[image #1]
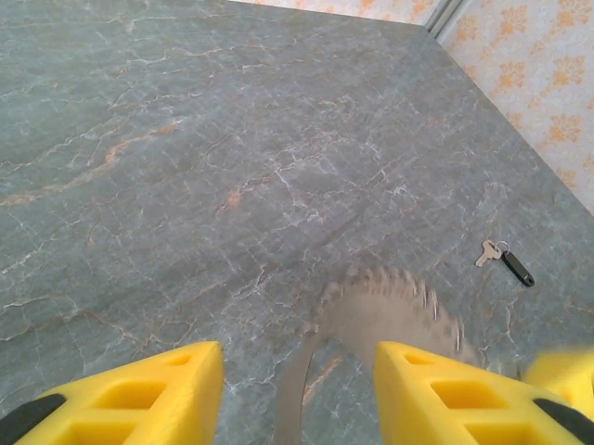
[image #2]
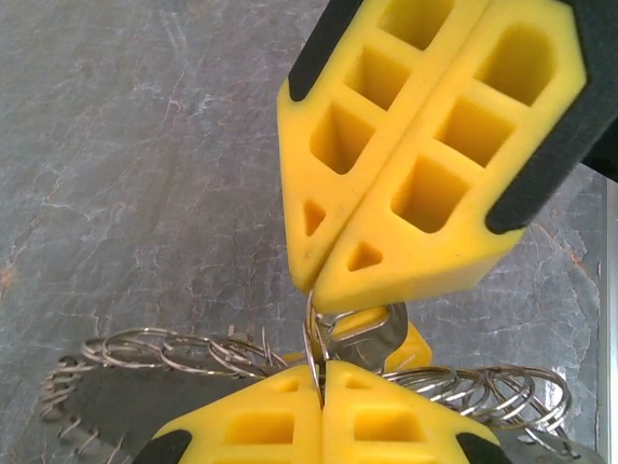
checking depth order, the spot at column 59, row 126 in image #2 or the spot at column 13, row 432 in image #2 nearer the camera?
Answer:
spot at column 13, row 432 in image #2
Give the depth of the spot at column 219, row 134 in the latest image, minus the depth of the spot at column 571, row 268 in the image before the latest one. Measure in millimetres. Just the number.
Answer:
-116
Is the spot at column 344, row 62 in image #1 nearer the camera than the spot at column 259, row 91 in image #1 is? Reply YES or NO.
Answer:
NO
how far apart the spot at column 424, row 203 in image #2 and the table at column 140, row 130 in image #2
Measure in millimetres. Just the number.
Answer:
343
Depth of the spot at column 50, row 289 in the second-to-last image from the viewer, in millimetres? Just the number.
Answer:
247
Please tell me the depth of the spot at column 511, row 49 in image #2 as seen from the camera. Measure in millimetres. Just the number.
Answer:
68
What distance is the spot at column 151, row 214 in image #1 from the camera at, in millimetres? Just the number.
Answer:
305
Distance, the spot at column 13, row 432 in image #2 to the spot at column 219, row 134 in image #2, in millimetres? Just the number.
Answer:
244
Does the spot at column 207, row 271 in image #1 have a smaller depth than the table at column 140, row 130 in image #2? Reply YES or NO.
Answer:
YES
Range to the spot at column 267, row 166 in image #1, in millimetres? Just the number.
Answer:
381
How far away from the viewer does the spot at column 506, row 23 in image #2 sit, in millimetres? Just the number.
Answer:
65
